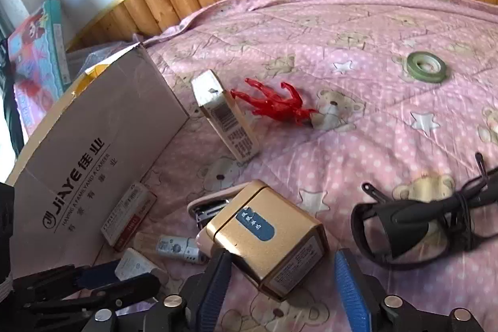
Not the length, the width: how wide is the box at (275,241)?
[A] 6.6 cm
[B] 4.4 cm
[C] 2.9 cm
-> B
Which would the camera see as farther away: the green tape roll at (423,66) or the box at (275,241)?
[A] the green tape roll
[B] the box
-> A
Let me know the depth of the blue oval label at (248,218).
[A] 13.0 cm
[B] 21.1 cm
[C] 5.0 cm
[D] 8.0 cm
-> A
